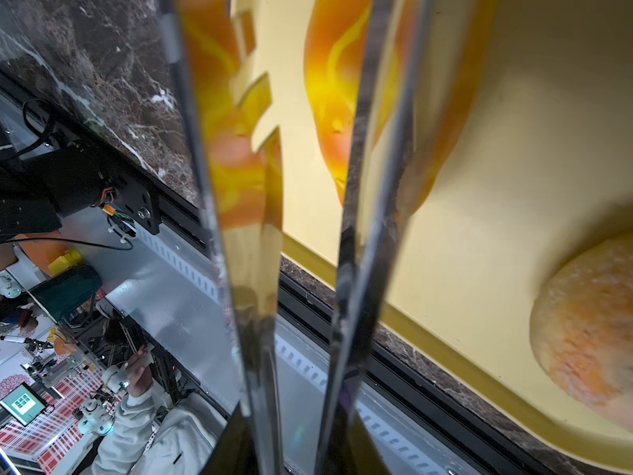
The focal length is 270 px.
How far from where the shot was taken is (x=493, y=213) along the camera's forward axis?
12.6 cm

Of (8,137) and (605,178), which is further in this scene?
(8,137)

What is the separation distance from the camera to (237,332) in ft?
0.201

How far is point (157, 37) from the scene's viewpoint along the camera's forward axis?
0.174 m

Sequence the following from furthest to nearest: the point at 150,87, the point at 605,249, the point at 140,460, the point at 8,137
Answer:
the point at 140,460 → the point at 8,137 → the point at 150,87 → the point at 605,249

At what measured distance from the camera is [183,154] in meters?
0.222

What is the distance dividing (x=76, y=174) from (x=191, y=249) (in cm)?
14.0

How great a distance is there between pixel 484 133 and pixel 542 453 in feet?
0.703

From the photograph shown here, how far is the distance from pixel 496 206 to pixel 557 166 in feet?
0.074

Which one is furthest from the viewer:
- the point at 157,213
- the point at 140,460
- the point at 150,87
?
the point at 140,460

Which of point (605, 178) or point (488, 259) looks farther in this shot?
point (488, 259)

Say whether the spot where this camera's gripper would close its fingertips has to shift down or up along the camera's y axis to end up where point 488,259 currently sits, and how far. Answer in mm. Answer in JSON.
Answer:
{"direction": "up", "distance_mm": 43}

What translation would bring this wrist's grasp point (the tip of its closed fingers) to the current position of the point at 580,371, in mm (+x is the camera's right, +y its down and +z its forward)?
(105, -7, 13)

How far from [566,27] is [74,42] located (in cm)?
32.9

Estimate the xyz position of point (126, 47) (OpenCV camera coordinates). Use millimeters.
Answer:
(-145, -134, 191)

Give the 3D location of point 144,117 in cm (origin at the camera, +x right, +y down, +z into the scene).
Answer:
(-15.2, -9.8, 22.1)

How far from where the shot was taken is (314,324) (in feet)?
0.827

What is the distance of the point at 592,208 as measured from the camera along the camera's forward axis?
110 millimetres

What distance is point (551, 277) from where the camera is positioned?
128 millimetres

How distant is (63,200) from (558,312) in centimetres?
39.0

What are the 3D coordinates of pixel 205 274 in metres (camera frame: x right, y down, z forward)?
(-0.132, 0.041, 0.302)

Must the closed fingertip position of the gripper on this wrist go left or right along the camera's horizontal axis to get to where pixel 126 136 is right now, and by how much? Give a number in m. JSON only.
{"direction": "left", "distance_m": 0.182}

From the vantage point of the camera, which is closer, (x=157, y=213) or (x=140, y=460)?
(x=157, y=213)

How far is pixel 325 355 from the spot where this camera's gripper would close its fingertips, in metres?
0.178

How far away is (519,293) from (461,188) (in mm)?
57

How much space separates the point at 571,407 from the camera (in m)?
0.154

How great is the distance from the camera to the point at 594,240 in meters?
0.115
